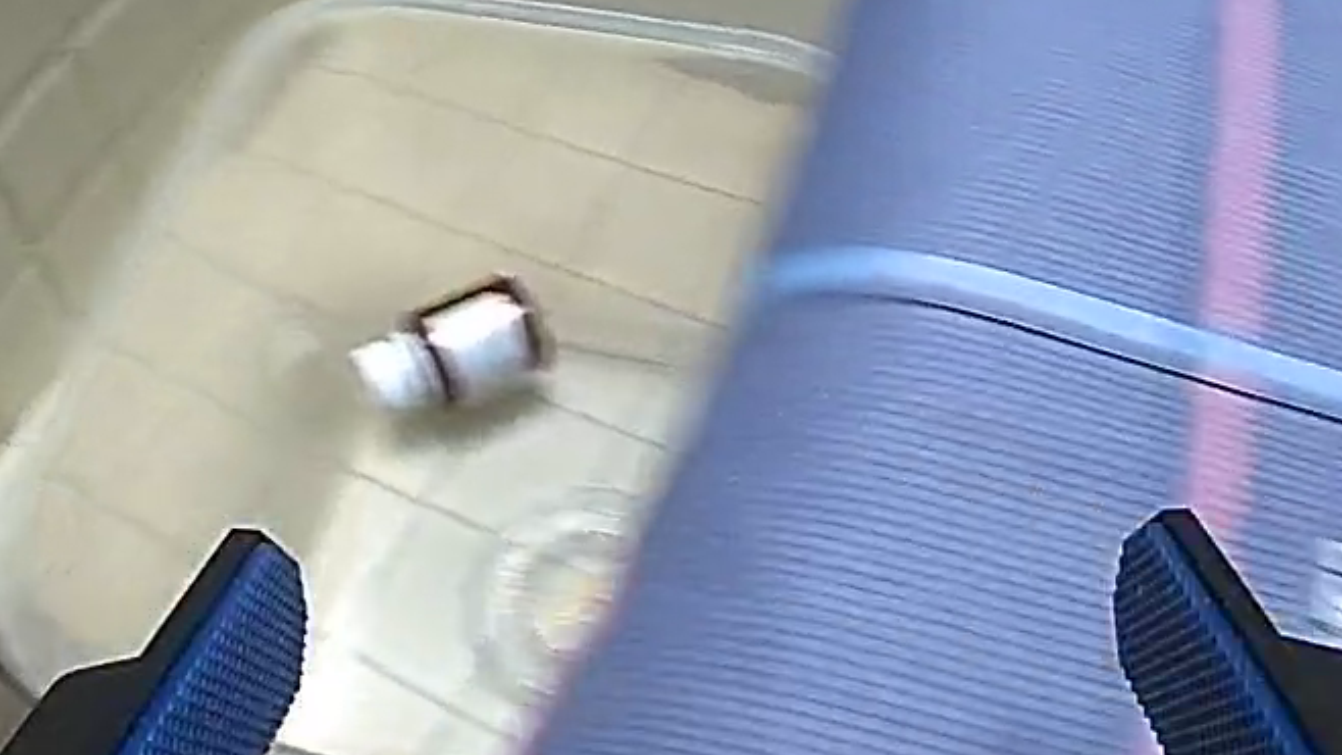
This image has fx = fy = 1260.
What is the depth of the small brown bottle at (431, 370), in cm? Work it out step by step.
Real span ~ 7.4 cm
Edge pixels: (368, 397), (542, 323)
Span in the image = sqrt((542 - 368)**2 + (397 - 323)**2) = 189 px
Distance from the camera = focal length * real span / span in the image = 1260 * 7.4 / 189 = 49.3 cm
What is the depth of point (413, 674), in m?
0.435
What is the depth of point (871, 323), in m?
0.183
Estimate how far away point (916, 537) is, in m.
0.159
